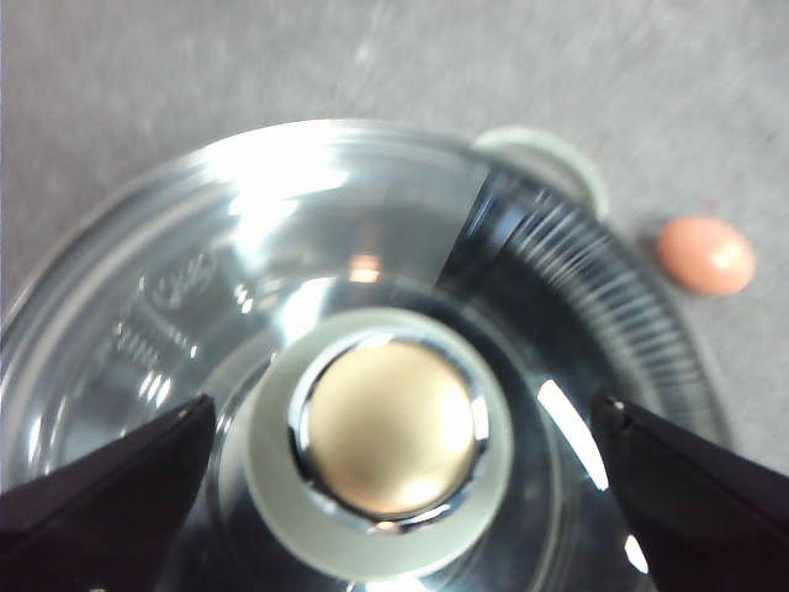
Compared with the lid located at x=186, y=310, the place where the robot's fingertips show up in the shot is lower.
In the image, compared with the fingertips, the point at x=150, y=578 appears lower.
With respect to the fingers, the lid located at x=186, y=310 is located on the left.
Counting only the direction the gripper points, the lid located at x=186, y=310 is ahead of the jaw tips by 0.092 m.
